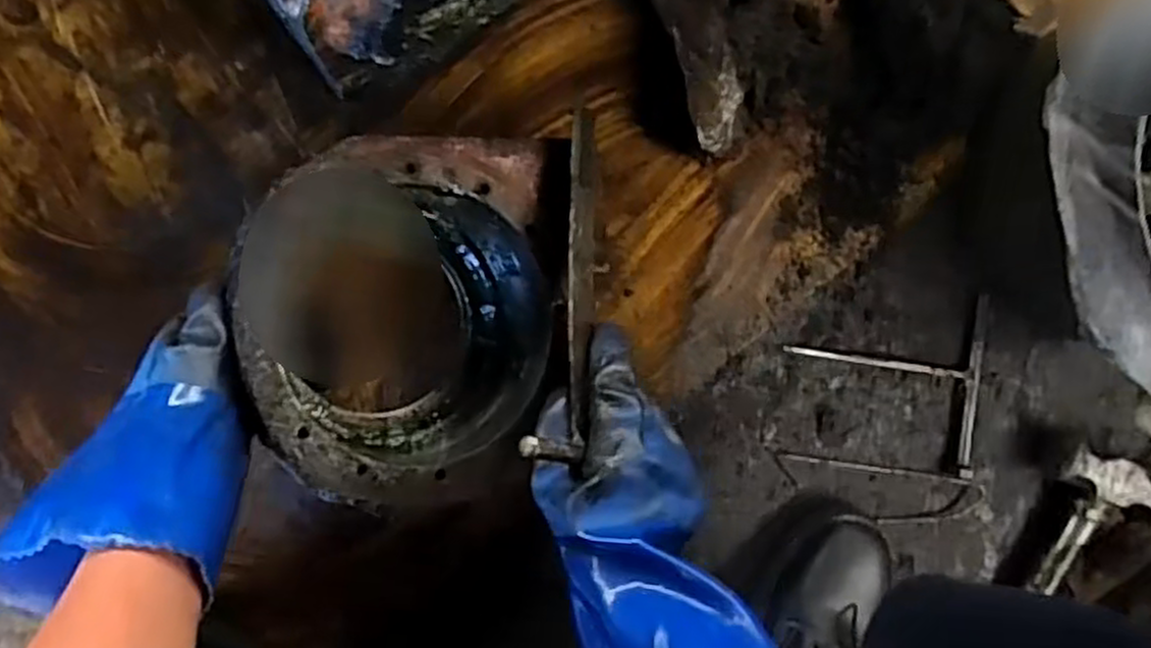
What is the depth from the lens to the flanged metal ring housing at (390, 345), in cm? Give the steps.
Opposite edges: (381, 135), (381, 510)
Real span across the view: about 24.2 cm
Apparent span = 510 - 135 = 375 px
Focal length: about 800 px
Distance = focal length * real span / apparent span = 800 * 24.2 / 375 = 51.6 cm
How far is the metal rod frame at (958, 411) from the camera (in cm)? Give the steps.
Opposite edges: (977, 295), (975, 502)
Real span across the view: about 16.9 cm
Apparent span = sqrt((977 - 975)^2 + (502 - 295)^2) = 207 px
Distance = focal length * real span / apparent span = 800 * 16.9 / 207 = 65.3 cm
